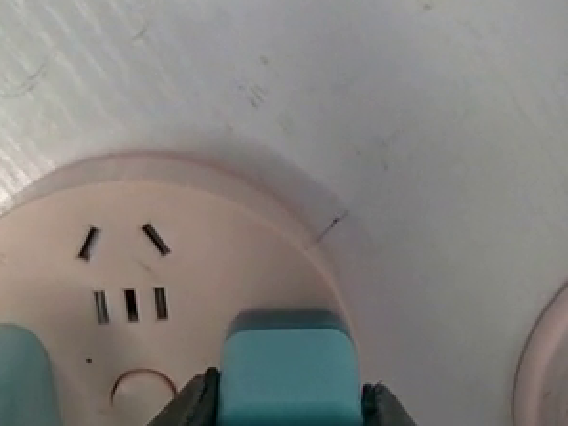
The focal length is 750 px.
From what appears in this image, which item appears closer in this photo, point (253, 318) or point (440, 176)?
point (253, 318)

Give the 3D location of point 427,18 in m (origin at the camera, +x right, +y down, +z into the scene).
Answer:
(0.033, -0.045, 0.178)

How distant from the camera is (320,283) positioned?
0.563 feet

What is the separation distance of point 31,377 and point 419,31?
0.12m

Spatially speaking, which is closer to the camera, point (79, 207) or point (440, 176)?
point (79, 207)

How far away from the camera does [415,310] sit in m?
0.20

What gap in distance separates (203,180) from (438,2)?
0.222 feet

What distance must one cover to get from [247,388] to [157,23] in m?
0.09

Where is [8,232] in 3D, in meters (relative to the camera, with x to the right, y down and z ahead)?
(-0.059, 0.004, 0.165)

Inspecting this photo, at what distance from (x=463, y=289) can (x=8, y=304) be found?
0.11 metres

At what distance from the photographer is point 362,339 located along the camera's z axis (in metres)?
0.20

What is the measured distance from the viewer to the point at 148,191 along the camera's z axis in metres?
0.16

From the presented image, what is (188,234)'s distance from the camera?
16.7 cm

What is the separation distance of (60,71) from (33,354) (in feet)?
0.21

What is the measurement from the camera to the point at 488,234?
191mm

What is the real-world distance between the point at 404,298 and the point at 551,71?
0.07 meters

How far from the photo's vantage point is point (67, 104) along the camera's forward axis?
0.584 ft

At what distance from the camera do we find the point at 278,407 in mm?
126

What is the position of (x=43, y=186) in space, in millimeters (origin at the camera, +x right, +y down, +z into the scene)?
(-54, -6, 174)

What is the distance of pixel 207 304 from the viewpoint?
16.9 cm
